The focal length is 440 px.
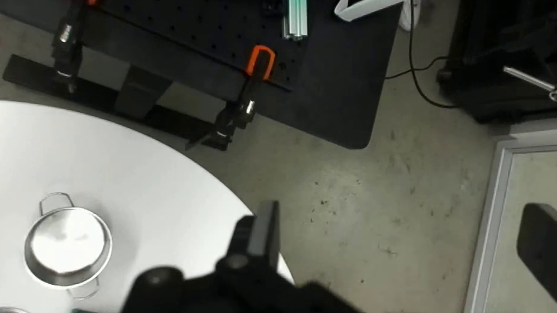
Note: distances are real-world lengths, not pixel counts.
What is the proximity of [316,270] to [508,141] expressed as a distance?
1050mm

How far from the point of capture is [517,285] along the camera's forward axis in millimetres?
1886

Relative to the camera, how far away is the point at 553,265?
132 mm

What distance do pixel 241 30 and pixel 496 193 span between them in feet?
5.484

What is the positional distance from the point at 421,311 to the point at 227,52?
149.7cm

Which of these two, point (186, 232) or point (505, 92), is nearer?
point (186, 232)

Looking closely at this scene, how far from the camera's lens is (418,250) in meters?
1.696

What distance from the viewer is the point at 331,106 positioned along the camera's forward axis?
604mm

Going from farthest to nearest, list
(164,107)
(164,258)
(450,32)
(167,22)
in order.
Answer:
(450,32), (164,107), (164,258), (167,22)

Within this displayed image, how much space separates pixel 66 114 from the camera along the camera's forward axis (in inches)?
24.11

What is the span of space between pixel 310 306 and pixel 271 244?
0.038m

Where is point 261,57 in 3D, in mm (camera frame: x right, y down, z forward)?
(-20, -122, 552)

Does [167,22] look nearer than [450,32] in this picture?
Yes

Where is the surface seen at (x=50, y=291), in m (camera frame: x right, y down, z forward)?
(-0.293, 0.174, 0.589)

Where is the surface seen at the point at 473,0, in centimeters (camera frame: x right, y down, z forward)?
(80.1, -64.2, 177.2)

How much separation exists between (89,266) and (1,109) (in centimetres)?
22.6

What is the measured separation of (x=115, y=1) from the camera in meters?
0.501

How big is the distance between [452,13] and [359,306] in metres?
1.266

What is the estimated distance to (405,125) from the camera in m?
1.705

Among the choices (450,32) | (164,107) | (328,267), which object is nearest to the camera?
(164,107)

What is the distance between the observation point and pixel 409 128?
1.710 meters

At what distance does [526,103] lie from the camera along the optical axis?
1.555 meters

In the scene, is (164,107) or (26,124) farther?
(164,107)
